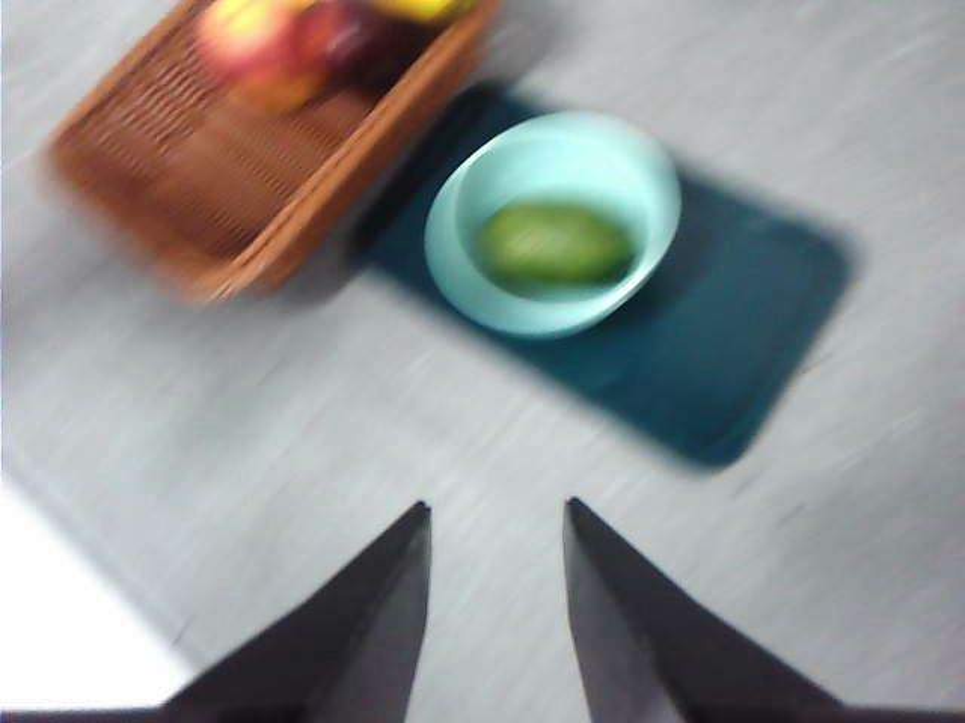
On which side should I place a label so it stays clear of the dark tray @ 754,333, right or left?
Left.
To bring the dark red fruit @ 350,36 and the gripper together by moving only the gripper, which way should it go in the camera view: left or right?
Left.
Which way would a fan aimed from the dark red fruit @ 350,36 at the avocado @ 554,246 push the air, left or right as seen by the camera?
Right.
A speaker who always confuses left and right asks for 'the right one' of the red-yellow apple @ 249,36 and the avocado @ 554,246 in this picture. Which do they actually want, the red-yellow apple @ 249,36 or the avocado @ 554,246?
The red-yellow apple.
